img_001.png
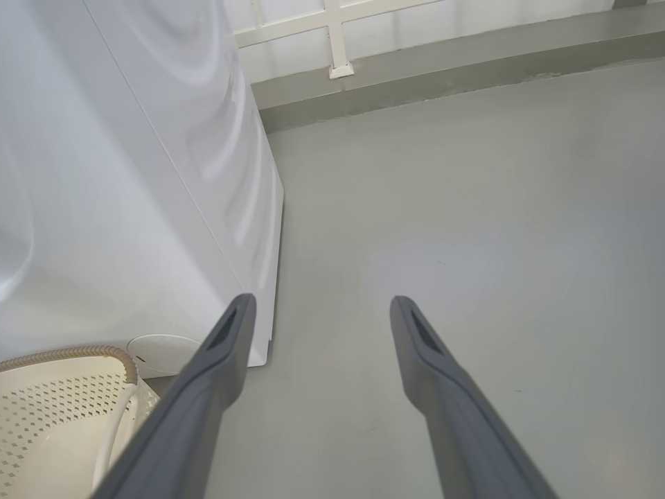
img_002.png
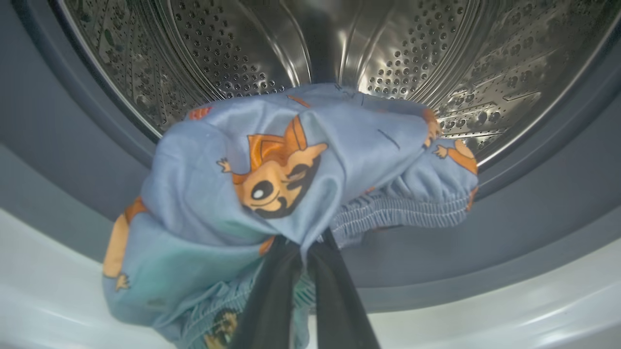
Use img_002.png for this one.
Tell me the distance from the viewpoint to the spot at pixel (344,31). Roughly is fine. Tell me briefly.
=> Maybe 14 inches.
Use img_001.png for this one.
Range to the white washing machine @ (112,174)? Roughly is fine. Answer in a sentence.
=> It's roughly 9 inches from the lens.
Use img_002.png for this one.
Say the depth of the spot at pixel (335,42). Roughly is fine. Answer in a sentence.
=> It's 14 inches away.
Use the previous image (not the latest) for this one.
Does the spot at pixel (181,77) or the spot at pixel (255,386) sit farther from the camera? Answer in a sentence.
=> The spot at pixel (255,386) is deeper.
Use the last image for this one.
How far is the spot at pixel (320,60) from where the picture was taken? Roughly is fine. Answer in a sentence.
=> The depth is 14 inches.
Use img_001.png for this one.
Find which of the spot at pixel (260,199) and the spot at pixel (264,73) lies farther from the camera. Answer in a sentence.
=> The spot at pixel (264,73) sits farther back.
